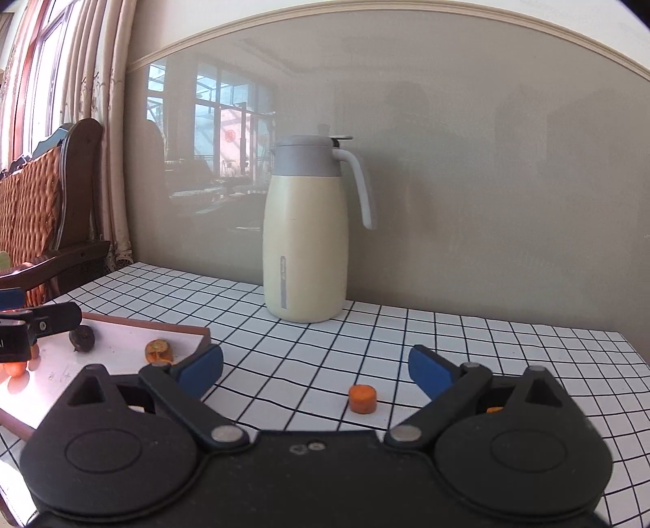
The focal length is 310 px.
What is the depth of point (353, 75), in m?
0.440
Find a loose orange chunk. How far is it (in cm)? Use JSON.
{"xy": [362, 399], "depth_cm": 27.5}
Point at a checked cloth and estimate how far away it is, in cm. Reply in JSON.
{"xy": [325, 337], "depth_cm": 41.8}
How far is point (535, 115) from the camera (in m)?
0.357
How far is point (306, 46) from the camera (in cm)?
44.3
